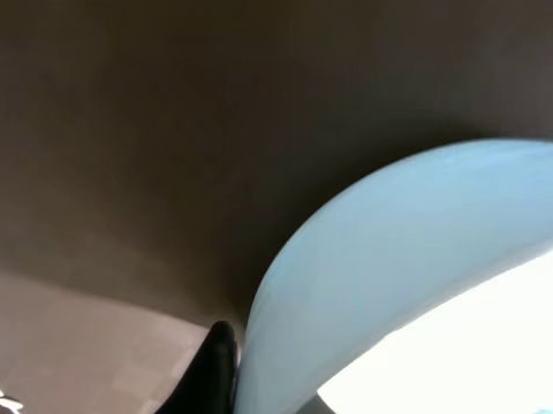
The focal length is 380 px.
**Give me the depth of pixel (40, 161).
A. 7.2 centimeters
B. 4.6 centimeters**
A

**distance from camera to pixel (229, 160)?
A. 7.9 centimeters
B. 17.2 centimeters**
A

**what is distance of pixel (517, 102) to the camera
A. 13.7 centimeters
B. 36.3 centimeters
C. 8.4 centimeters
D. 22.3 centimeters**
C

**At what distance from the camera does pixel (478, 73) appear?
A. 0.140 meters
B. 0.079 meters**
B

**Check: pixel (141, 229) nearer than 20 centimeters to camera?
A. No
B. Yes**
B

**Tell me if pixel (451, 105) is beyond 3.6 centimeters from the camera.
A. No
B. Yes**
B

